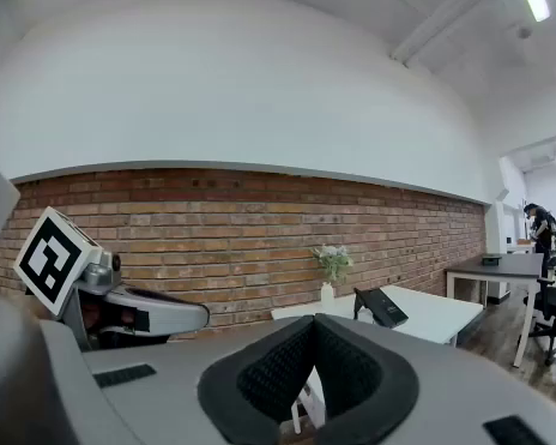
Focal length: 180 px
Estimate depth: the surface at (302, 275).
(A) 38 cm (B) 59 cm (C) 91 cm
C
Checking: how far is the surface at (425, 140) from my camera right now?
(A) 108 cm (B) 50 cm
A
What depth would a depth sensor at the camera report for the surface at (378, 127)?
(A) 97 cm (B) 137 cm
A
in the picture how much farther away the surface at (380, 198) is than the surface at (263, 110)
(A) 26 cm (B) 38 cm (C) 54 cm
A
